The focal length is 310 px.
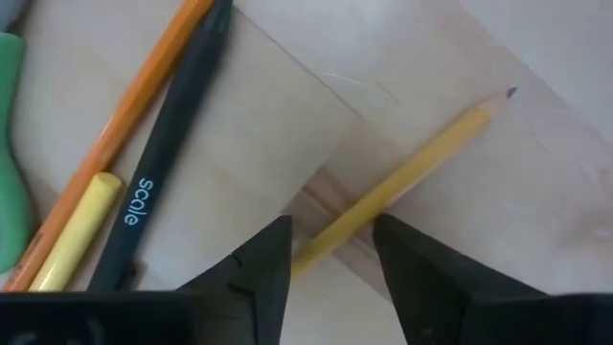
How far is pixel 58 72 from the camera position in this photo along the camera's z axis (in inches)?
3.93

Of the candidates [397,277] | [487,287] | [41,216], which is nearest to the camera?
[487,287]

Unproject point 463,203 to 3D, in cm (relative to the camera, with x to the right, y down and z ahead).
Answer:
(5.1, 0.9, 10.2)

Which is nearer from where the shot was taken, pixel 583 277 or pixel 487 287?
pixel 487 287

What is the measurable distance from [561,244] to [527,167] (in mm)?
30

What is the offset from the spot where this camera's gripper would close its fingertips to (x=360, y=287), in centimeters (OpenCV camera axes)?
(0.8, 2.2, 0.2)

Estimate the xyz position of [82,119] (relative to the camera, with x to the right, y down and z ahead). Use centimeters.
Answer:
(-7.5, -1.9, 10.3)

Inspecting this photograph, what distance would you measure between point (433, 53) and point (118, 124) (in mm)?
100

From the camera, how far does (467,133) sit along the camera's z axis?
0.311 feet

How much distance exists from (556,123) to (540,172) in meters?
0.016

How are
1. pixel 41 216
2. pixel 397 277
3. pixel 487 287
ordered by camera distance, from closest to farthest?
pixel 487 287
pixel 397 277
pixel 41 216

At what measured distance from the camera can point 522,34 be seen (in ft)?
0.293

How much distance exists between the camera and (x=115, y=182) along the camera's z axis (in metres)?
0.103

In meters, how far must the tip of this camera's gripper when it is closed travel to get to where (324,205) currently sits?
0.011

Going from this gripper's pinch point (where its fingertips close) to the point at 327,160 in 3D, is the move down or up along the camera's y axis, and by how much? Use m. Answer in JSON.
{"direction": "up", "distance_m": 0.023}

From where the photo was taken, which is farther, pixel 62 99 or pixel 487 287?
pixel 62 99

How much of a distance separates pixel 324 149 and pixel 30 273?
11.3 cm

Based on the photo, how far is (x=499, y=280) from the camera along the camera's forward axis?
0.208 ft

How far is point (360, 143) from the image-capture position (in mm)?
99

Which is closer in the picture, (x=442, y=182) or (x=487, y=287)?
(x=487, y=287)

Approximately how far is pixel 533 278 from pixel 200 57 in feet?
0.430

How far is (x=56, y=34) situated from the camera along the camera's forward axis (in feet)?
0.319

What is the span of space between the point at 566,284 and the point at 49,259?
0.180m

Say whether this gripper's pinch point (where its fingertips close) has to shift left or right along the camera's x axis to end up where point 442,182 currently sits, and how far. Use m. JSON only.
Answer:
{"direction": "right", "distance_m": 0.033}

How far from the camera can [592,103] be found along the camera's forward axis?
92 mm

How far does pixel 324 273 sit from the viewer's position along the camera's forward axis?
11.1 centimetres

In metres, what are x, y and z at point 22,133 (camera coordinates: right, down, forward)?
(-0.097, -0.014, 0.105)
